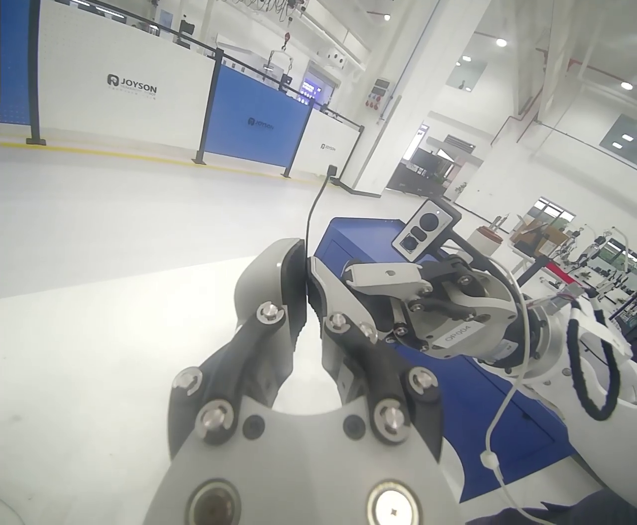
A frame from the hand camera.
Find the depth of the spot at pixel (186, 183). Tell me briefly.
The spot at pixel (186, 183) lies at roughly 234.6 cm from the camera.
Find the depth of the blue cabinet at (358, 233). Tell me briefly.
The blue cabinet at (358, 233) lies at roughly 63.2 cm from the camera.
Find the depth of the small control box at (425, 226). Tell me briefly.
The small control box at (425, 226) lies at roughly 23.5 cm from the camera.
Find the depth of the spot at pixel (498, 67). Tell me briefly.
The spot at pixel (498, 67) lies at roughly 475.8 cm from the camera.
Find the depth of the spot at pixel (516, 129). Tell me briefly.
The spot at pixel (516, 129) lies at roughly 513.0 cm from the camera.
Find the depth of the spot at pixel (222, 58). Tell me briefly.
The spot at pixel (222, 58) lies at roughly 235.1 cm from the camera.
